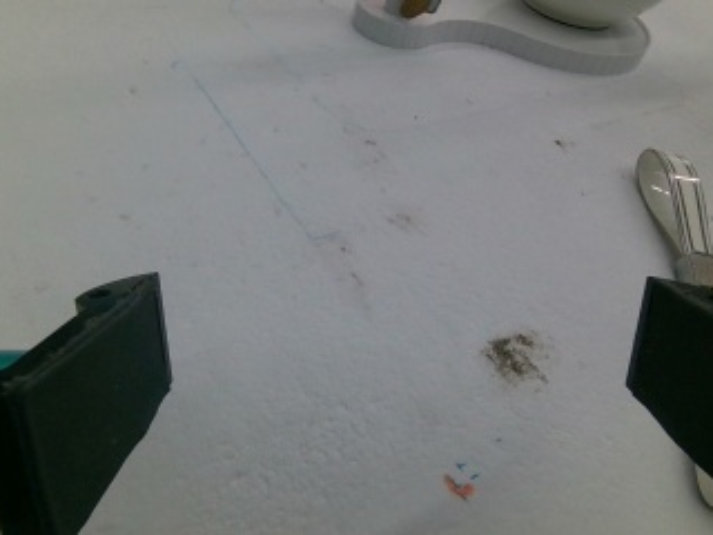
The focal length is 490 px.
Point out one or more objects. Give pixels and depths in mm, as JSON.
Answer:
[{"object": "strap", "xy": [676, 206], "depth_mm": 235}]

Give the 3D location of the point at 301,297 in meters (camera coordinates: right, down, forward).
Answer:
(-0.020, 0.011, 0.179)

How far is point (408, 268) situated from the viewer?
19.8 centimetres

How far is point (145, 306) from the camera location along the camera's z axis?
8.5 cm

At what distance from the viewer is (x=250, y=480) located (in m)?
0.136

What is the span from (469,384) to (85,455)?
0.425 ft

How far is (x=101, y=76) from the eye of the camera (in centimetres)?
24.6

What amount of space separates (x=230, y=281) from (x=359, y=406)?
66 mm

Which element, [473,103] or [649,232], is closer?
[649,232]

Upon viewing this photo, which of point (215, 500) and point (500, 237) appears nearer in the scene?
point (215, 500)

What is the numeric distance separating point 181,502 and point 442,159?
7.64 inches

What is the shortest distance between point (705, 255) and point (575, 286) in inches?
2.56

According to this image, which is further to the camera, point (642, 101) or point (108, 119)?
point (642, 101)

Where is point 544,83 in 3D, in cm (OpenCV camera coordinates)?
(12.9, -12.6, 33.3)

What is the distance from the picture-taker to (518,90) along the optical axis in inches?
12.57

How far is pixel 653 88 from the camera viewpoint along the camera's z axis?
363mm

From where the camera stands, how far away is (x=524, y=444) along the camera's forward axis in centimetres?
15.8

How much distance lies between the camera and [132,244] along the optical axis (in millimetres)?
181
